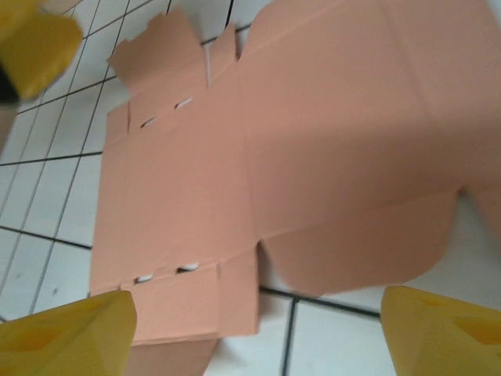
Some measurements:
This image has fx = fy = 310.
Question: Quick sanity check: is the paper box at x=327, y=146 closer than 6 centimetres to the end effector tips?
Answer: no

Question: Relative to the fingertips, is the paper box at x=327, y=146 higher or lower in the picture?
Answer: higher

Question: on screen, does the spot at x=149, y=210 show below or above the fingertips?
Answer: above

